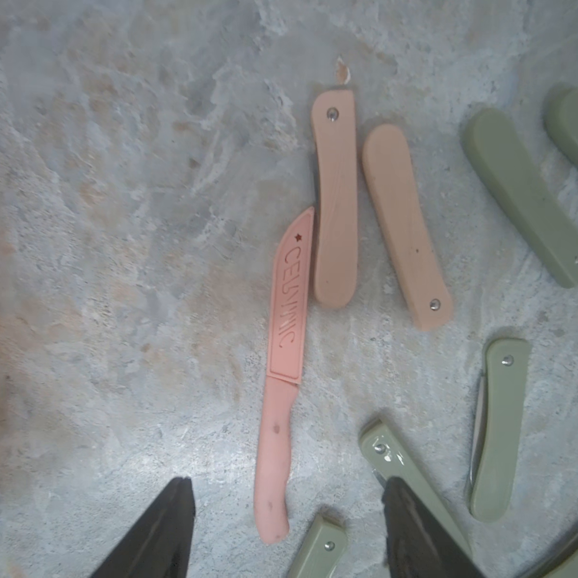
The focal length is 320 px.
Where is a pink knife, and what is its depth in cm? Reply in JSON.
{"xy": [294, 254], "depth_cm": 17.3}
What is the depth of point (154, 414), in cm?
18.1
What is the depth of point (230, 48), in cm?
16.6
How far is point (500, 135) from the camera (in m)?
0.167
